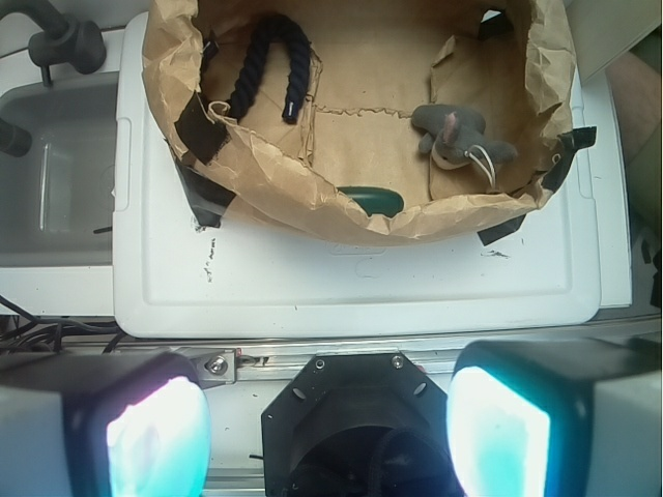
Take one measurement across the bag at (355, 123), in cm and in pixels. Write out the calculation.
True span ≈ 21.8 cm
Endpoints: (157, 123), (571, 123)
Apparent span = 571 - 157 = 414 px
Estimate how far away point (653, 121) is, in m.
0.331
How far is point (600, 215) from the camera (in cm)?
28.3
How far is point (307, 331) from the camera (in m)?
0.275
